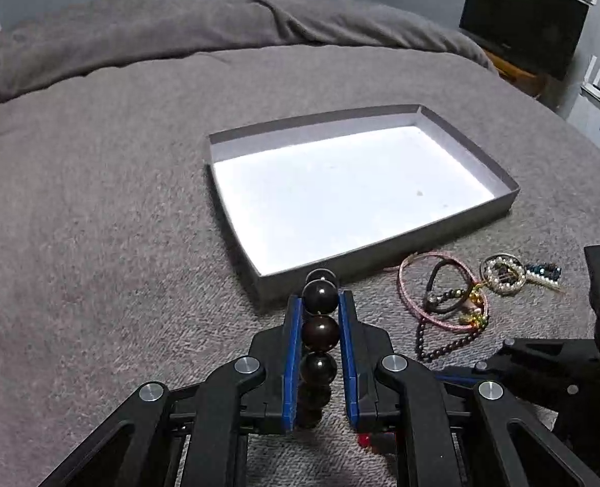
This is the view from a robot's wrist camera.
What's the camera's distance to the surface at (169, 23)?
53.2 cm
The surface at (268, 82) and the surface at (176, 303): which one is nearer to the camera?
the surface at (176, 303)
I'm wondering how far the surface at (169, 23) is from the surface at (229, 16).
13.9 cm
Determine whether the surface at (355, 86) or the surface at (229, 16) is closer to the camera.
the surface at (355, 86)
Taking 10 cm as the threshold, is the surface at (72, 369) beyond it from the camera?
yes
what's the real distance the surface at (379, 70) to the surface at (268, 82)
25.2 cm
